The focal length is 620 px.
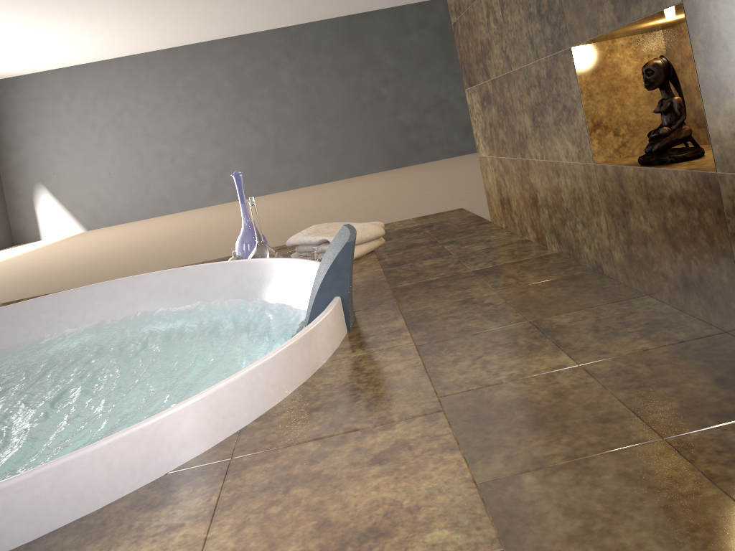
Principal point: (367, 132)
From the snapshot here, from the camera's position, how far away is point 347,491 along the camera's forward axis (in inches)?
31.4

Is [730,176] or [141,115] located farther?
[141,115]

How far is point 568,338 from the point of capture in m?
1.49

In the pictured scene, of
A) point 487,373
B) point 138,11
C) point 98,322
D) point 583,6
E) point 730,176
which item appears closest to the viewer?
point 730,176

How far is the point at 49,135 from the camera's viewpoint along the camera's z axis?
9.36m

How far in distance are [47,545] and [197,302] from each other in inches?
58.9

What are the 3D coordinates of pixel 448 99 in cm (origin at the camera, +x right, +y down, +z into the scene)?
(127, -53, 975)

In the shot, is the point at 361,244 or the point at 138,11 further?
the point at 138,11

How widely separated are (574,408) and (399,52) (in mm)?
8754

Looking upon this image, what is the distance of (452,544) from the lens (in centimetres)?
66

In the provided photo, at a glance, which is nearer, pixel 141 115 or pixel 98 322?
pixel 98 322

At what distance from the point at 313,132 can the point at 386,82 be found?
4.54ft

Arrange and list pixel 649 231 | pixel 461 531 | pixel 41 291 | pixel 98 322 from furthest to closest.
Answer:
pixel 41 291 > pixel 98 322 > pixel 649 231 > pixel 461 531

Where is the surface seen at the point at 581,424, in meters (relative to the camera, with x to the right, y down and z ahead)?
(0.37, 0.51, 1.09)

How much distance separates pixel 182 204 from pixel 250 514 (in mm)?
9091

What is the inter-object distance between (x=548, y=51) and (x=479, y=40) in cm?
82

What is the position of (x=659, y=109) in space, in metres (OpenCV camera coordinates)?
(0.75, -0.06, 1.59)

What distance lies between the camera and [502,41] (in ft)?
8.22

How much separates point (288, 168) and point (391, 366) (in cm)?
847

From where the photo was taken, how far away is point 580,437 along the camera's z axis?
1.04m

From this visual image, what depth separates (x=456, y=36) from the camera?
3246mm

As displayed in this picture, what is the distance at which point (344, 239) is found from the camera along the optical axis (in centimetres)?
163

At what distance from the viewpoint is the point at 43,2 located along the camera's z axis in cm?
614
